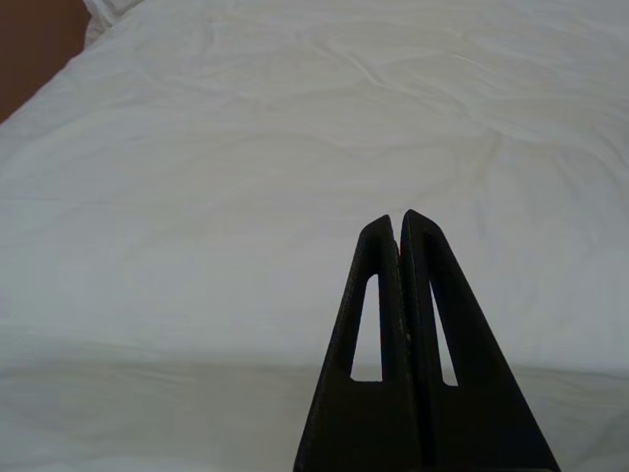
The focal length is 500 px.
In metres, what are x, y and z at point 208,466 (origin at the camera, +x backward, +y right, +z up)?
(-0.529, -0.113, -0.248)

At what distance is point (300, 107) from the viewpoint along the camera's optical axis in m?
0.699

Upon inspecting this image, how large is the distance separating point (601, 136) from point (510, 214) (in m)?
0.217

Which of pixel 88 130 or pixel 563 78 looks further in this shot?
pixel 563 78

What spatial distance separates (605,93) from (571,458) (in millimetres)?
516

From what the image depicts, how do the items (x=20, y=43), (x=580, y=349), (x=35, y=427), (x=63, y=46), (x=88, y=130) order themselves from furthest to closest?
(x=63, y=46) > (x=20, y=43) > (x=88, y=130) > (x=35, y=427) > (x=580, y=349)

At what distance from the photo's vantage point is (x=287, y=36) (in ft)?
2.947

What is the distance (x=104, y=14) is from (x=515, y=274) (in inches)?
45.68

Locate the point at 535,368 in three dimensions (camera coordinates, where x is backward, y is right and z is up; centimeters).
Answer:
(-39.7, 18.7, -11.2)

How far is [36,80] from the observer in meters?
1.918

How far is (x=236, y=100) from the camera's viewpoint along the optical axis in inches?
28.41

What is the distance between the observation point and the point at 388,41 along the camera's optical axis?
86.4cm

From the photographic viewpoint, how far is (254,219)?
0.515 meters

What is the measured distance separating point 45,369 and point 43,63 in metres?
1.859

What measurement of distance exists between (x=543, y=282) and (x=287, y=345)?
0.238 meters

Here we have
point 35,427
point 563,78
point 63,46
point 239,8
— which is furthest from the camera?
point 63,46

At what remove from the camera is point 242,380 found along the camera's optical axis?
0.446 m

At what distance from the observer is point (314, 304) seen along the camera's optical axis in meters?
0.438

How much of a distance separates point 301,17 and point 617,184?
2.220ft

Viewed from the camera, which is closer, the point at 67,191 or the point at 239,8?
the point at 67,191

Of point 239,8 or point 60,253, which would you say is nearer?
point 60,253

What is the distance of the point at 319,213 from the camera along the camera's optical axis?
0.516 meters

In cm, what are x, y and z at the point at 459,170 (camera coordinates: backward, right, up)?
(-56.0, 16.8, 7.6)
